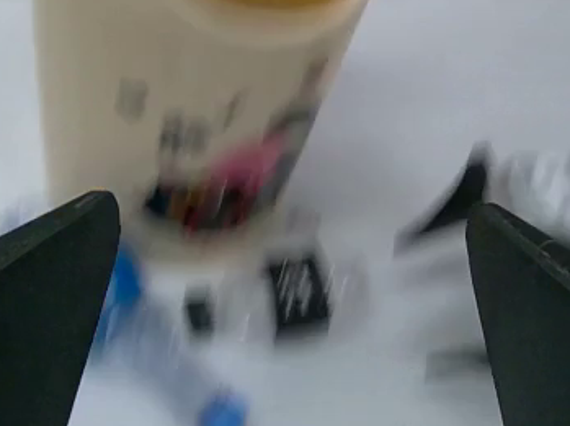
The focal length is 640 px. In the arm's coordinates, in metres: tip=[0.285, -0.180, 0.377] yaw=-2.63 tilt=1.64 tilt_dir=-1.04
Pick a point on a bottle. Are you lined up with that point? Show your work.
Bottle: at (299, 296)
Where the gripper would land, going straight down: below the image
Gap right in the image ~ 0.075 m
Gap up in the image ~ 0.140 m
Image right, in the arm's axes = (cos(yaw), sin(yaw)) = (cos(-2.63), sin(-2.63)) = (-0.872, -0.490)
Image up, in the arm's axes = (-sin(yaw), cos(yaw)) = (0.490, -0.872)
Move = gap right * image right + gap up * image up = 0.075 * (-0.872, -0.490) + 0.140 * (0.490, -0.872) = (0.003, -0.159) m
Target = tip + move = (0.285, -0.180) + (0.003, -0.159) = (0.288, -0.339) m
Length of the move = sqrt(0.003**2 + (-0.159)**2) = 0.159 m
Lined up (within 0.02 m)? 0.159 >= 0.02, so no
